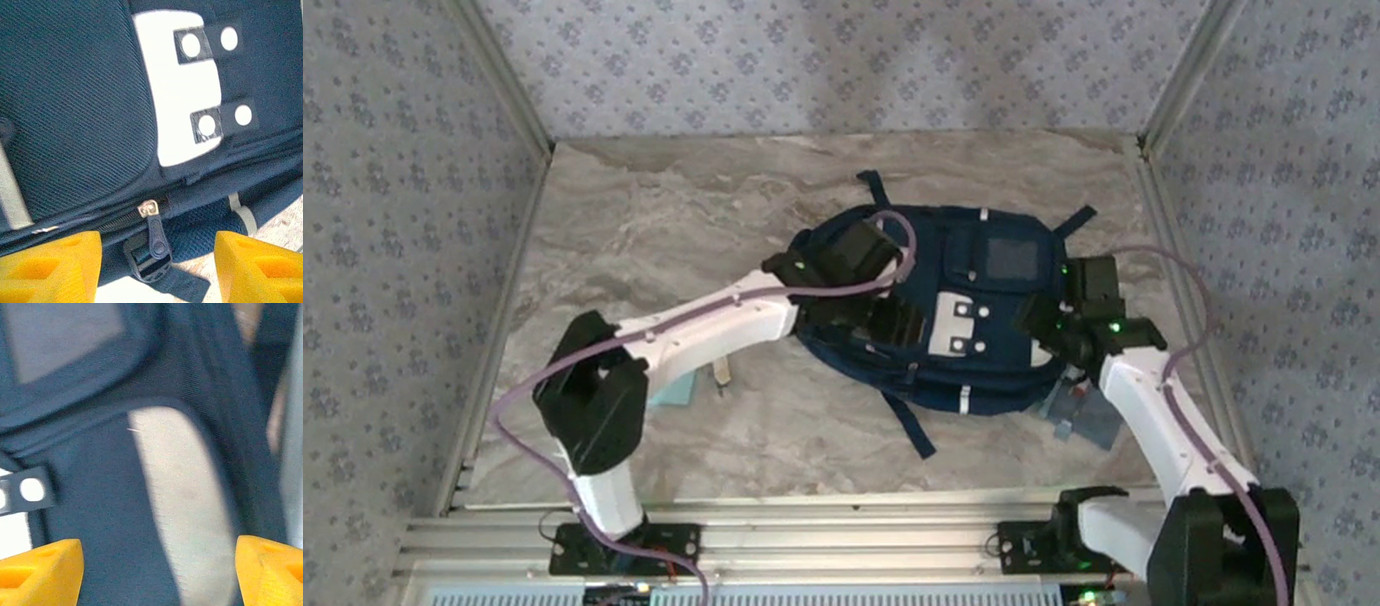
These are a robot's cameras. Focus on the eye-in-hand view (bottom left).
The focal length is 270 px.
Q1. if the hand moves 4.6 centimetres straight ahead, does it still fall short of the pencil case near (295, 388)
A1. yes

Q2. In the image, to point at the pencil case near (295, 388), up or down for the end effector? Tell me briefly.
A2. Up from the camera's view.

